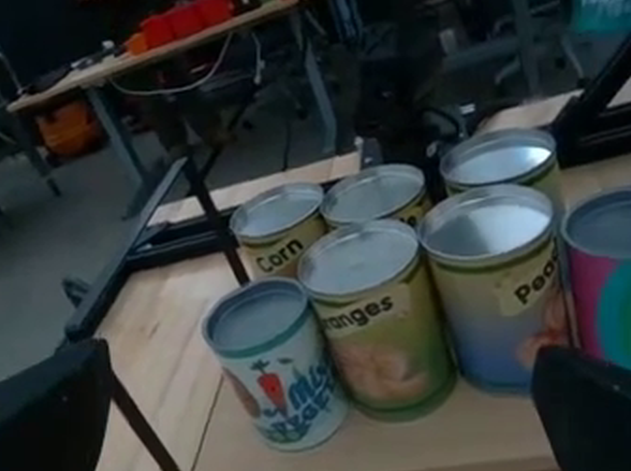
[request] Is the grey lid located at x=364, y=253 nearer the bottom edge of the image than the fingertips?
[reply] No.
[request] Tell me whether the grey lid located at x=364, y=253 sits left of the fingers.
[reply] no
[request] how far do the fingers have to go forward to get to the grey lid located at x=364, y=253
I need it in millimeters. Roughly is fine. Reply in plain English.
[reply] 218 mm.
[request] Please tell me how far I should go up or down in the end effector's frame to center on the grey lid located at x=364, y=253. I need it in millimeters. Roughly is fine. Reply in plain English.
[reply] Shift 48 mm down.
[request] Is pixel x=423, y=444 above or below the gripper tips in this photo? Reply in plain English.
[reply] In the photo, pixel x=423, y=444 is below the gripper tips.
